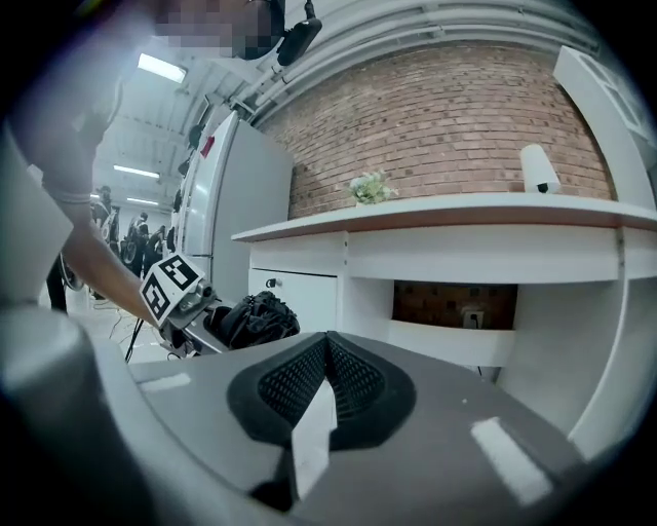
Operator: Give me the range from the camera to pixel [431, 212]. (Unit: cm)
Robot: 14.6cm
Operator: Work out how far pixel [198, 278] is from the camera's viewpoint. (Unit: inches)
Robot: 7.7in
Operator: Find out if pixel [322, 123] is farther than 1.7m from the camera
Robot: No
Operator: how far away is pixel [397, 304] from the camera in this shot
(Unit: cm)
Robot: 71.3cm
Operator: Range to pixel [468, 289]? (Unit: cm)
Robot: 54.3cm
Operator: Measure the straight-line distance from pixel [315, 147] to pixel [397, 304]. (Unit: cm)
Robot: 121.1cm
